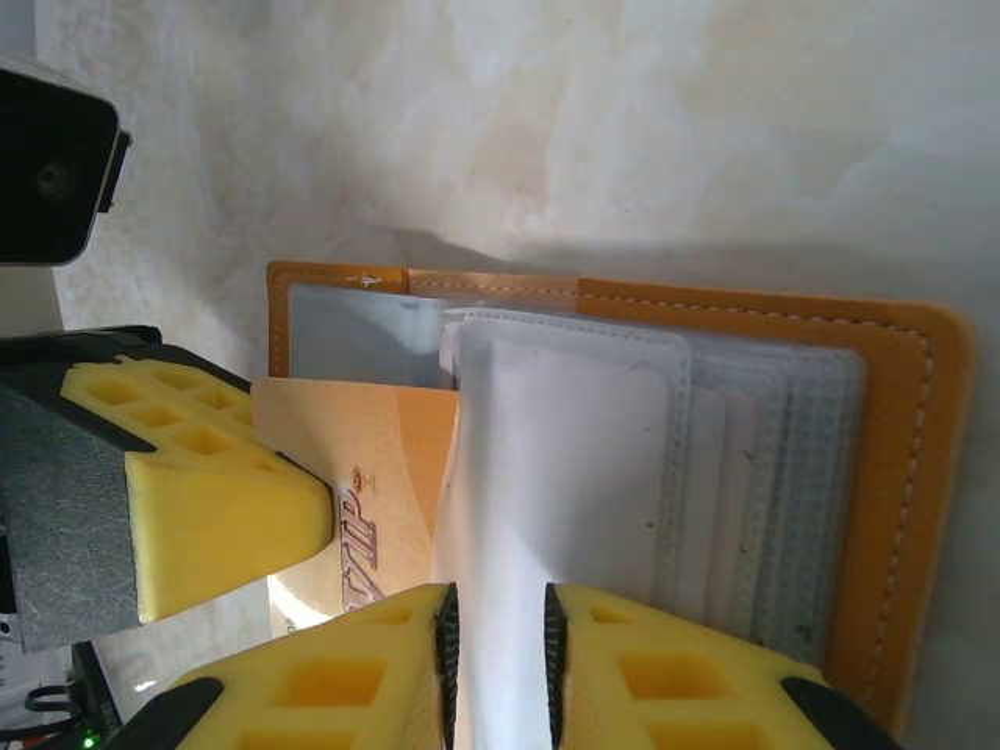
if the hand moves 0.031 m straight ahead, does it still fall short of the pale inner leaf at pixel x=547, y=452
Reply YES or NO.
NO
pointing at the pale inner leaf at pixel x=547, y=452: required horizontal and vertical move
right: 0.007 m, up: 0.021 m
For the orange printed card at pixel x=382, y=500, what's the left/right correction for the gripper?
left: 0.024 m
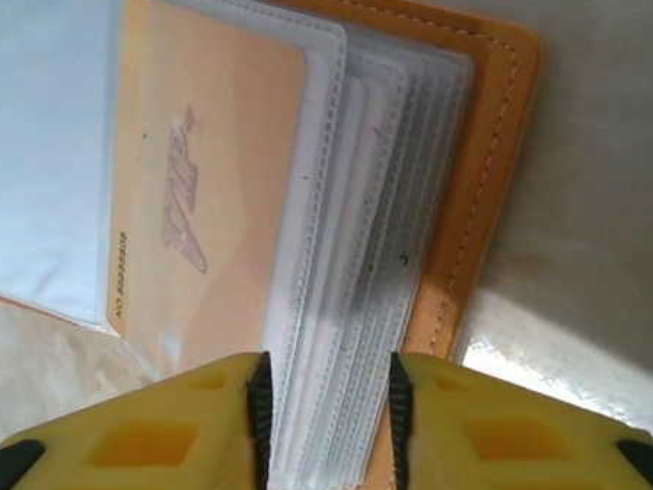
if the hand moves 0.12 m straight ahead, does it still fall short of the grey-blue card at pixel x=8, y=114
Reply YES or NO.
NO
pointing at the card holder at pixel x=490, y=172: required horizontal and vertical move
right: 0.026 m, up: 0.030 m
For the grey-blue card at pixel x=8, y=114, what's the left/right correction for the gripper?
left: 0.080 m
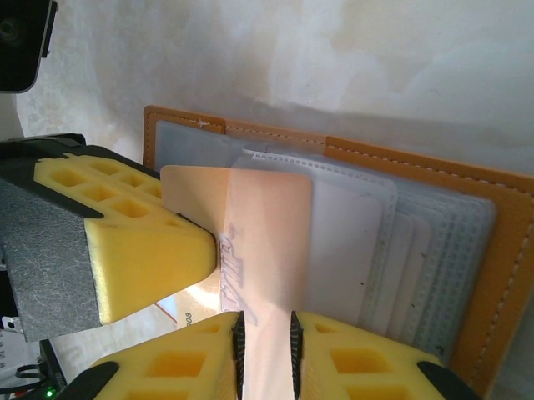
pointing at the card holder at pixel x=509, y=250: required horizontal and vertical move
right: 0.049 m, up: 0.035 m
